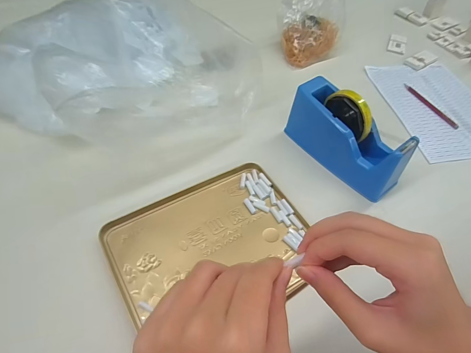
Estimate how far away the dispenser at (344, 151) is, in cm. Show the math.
Edge pixels: (292, 104), (401, 175)
Actual size ≈ 20.4 cm
Size in pixels = √((401 − 292)² + (175 − 104)²) = 130 px
Focal length ≈ 280 px
Distance from the camera = focal length × actual size / size in pixels = 280 × 20.4 / 130 = 43.9 cm
